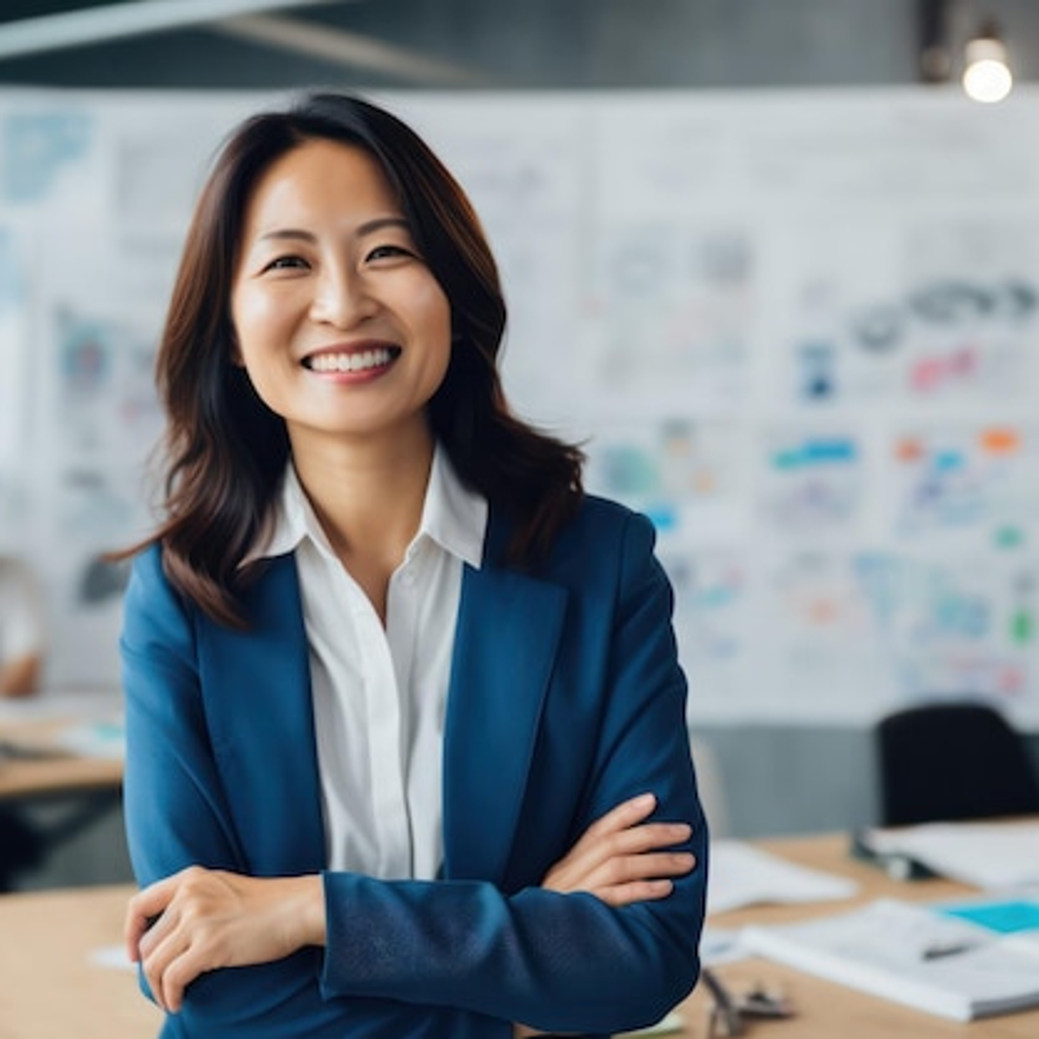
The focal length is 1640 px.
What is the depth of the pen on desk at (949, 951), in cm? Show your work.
Opposite edges: (921, 957), (977, 943)
True size ≈ 7.0 cm
Apparent size = √((977 − 921)² + (957 − 943)²) = 58 px
Distance from the camera = focal length × true size ÷ apparent size = 1640 × 7.0 ÷ 58 = 197.9 cm
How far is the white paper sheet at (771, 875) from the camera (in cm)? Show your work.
Opposite edges: (706, 902), (856, 884)
True size ≈ 21.8 cm
Apparent size = √((856 − 706)² + (902 − 884)²) = 151 px
Distance from the camera = focal length × true size ÷ apparent size = 1640 × 21.8 ÷ 151 = 236.8 cm
